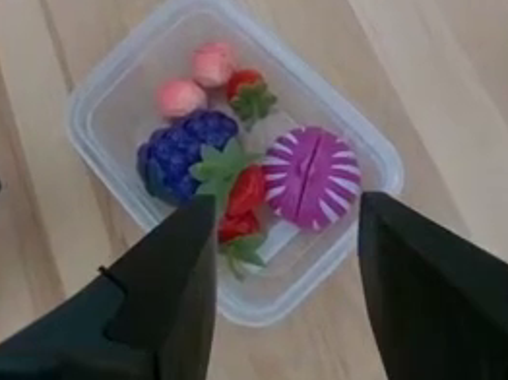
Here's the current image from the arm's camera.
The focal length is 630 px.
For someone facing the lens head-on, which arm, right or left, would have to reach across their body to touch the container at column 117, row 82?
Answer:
left
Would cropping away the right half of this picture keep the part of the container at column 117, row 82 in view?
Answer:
yes
